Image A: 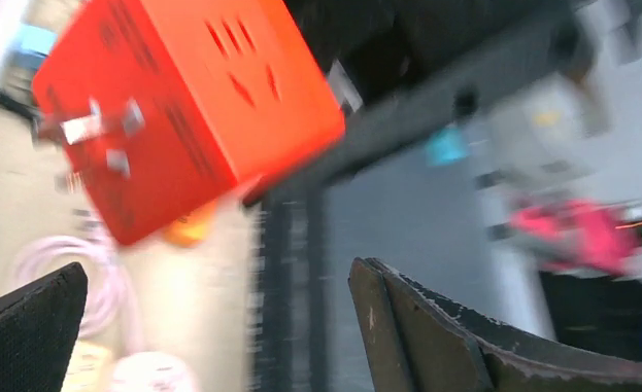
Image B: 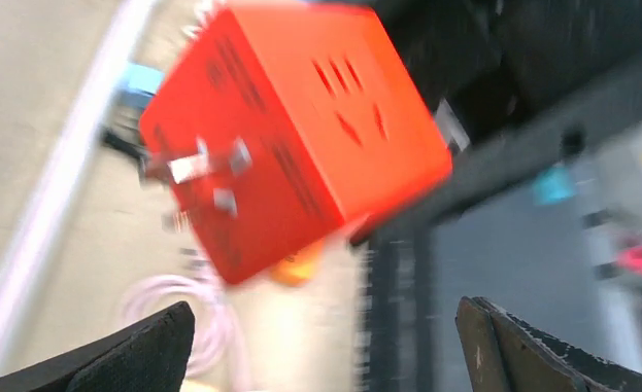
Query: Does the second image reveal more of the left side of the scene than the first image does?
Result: yes
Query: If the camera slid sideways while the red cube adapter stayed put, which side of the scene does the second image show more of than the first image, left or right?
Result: left
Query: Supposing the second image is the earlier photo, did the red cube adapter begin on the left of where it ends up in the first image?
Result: no
